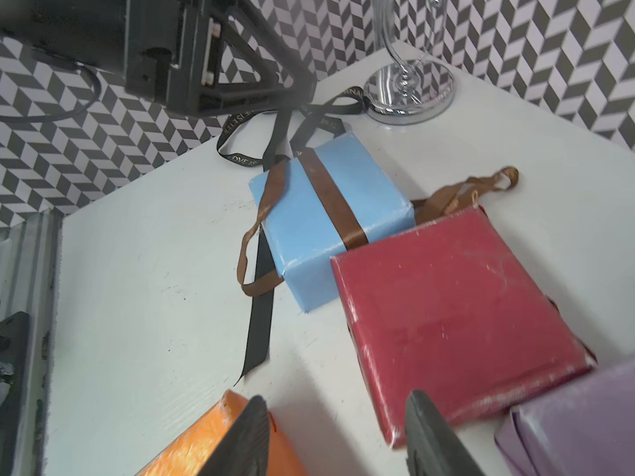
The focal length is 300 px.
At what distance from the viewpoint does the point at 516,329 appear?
7.69 inches

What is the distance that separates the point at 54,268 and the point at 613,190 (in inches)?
28.79

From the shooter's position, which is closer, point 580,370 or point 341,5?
point 580,370

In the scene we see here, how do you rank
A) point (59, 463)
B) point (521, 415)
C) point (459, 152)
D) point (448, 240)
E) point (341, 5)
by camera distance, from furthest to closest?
1. point (341, 5)
2. point (459, 152)
3. point (59, 463)
4. point (448, 240)
5. point (521, 415)

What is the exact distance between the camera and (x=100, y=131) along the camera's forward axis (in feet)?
1.55

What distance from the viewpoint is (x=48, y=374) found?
0.34 m

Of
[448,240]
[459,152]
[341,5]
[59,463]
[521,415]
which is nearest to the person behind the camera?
[521,415]

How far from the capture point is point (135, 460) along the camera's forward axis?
0.27 m

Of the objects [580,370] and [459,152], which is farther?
[459,152]

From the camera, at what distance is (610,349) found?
24.6cm

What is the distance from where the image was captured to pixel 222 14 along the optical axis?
0.498ft

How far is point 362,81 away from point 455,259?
1.464ft

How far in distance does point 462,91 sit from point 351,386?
45.6 cm

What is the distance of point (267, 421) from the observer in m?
0.09

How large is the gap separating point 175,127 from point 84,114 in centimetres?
13.0

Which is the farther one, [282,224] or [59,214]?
[59,214]

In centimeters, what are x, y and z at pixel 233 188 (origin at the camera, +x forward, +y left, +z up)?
(45.7, 13.0, 7.2)

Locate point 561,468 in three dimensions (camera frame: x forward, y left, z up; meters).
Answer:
(0.153, -0.125, -0.111)

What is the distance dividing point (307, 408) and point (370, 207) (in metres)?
0.18

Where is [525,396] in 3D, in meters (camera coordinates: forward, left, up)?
(0.177, -0.123, -0.088)

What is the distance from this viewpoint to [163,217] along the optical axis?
449mm

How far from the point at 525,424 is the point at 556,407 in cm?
1.9

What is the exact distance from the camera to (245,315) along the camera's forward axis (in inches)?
12.94
